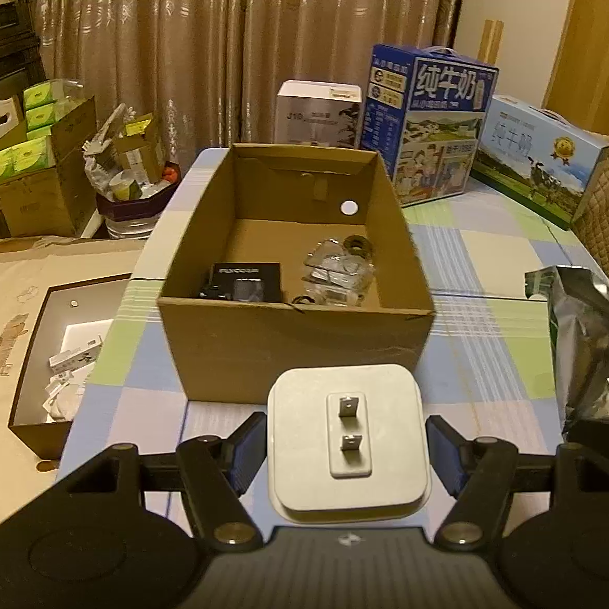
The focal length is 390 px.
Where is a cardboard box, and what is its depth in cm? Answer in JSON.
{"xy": [271, 201], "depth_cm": 55.9}
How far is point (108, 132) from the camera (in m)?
0.928
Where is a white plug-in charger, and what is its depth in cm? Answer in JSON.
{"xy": [346, 431], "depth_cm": 13.1}
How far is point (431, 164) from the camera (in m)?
0.629
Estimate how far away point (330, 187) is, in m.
0.548
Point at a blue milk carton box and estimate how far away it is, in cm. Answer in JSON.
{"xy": [427, 100], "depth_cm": 51.8}
